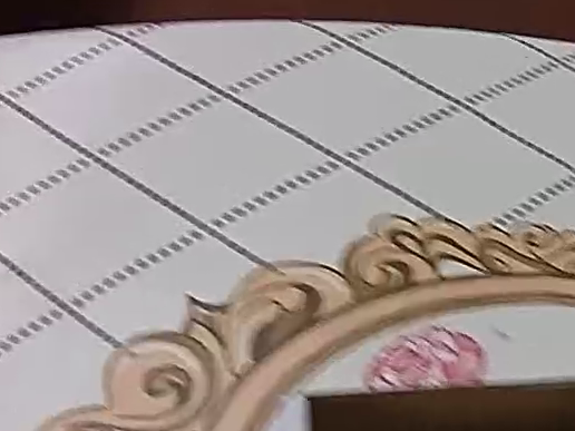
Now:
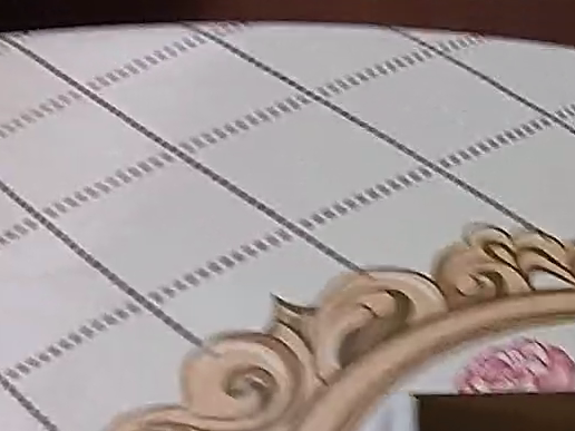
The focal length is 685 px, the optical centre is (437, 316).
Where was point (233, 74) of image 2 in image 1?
[147, 75]
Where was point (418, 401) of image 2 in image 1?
[311, 403]
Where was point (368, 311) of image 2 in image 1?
[278, 306]
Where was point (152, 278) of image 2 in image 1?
[72, 284]
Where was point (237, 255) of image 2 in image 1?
[153, 257]
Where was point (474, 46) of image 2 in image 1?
[383, 34]
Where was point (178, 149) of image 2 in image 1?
[95, 154]
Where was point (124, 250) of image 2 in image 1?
[45, 257]
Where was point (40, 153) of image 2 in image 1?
out of view
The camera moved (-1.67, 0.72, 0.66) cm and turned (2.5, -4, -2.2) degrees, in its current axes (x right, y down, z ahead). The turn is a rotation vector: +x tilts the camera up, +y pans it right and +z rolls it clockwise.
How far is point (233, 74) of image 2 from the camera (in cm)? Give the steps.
Match in image 1: (147, 75)
Lens distortion: too large to triangulate
Depth by eye ≈ 28.2 cm
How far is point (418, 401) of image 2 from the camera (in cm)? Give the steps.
Match in image 1: (311, 403)
Lens distortion: small
Corrected for the turn = (311, 403) rotated by (-2.5, 4, 2.2) degrees = (355, 429)
Parallax in x = 355 - 418 = -63 px
Pixels from centre = 355 - 437 = -82 px
Depth = (focal length * move right - pixels from centre * move ahead) / parallax = (685 * (-1.67) - (-82) * 0.66) / (-63) = (-1143.95 - (-54.12)) / (-63) = -1089.83 / (-63) = 17.3 cm
